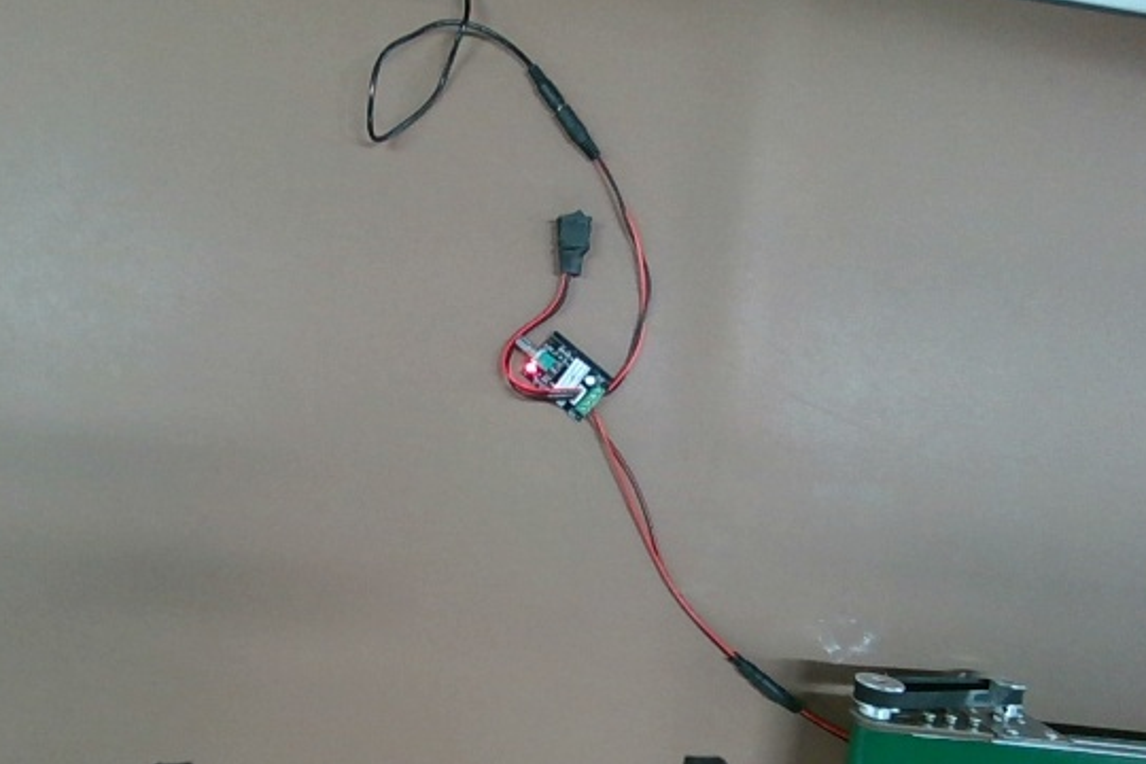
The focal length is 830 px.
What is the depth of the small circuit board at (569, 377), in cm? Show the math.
Physical span ≈ 5.0 cm
Edge pixels: (537, 351), (597, 401)
Apparent span = √((597 - 537)² + (401 - 351)²) = 78 px
Depth = focal length × physical span / apparent span = 830 × 5.0 / 78 = 53.2 cm
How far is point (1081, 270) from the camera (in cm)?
53.4
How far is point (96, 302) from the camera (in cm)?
51.5
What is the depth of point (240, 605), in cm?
53.7
